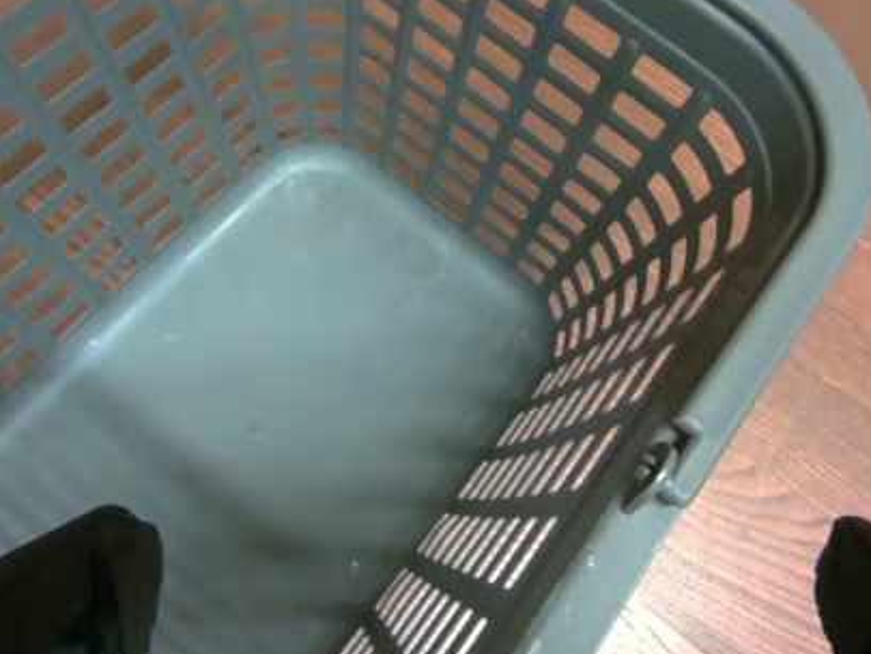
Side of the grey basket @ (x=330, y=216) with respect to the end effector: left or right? Left
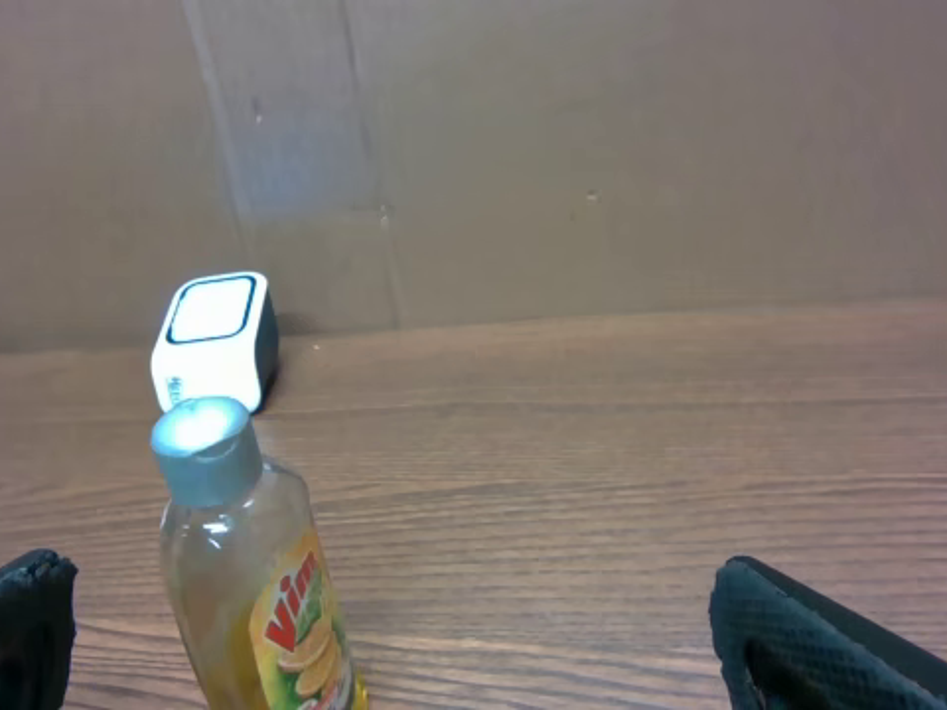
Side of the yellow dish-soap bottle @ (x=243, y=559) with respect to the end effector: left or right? Left
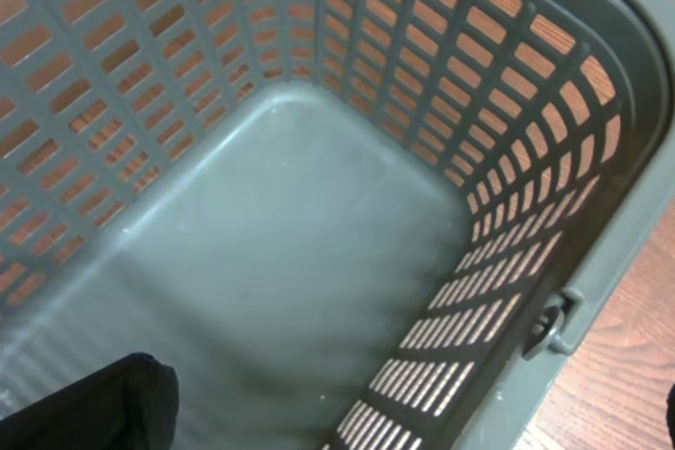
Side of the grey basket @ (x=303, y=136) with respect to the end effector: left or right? Left
